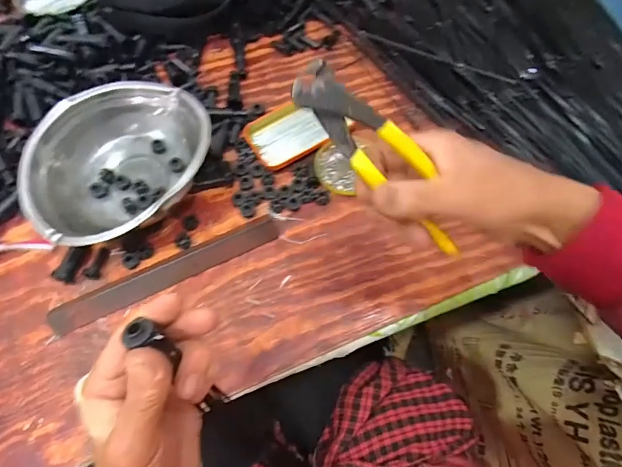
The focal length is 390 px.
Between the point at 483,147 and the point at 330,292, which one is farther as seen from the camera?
the point at 330,292

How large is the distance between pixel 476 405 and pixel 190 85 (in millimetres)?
929

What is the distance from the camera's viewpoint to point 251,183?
0.497 metres

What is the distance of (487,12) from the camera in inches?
21.18

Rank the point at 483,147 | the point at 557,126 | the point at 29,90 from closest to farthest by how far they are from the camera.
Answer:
1. the point at 483,147
2. the point at 557,126
3. the point at 29,90

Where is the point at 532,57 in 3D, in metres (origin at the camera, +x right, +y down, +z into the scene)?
(0.298, -0.236, 0.519)

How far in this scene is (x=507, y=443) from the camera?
0.839 metres

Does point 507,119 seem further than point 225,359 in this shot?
Yes

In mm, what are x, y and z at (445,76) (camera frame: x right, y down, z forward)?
(185, -216, 533)

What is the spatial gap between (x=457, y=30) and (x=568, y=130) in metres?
0.201

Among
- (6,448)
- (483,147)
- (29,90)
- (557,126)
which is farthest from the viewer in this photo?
(29,90)

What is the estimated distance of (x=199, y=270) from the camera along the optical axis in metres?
0.456

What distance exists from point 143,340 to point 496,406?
880 mm

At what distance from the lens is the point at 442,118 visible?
0.527 m

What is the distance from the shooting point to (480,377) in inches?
35.45

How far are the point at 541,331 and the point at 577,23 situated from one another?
2.119 feet

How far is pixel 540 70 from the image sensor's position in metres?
0.513

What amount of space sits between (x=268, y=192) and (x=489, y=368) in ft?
2.218

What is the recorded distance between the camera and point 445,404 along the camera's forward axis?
510 mm

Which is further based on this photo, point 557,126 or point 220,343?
point 557,126

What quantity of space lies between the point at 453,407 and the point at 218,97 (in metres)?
0.530

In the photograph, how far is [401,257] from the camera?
44.6 cm

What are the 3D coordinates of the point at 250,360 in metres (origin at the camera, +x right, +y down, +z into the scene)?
(-0.065, 0.134, 0.409)
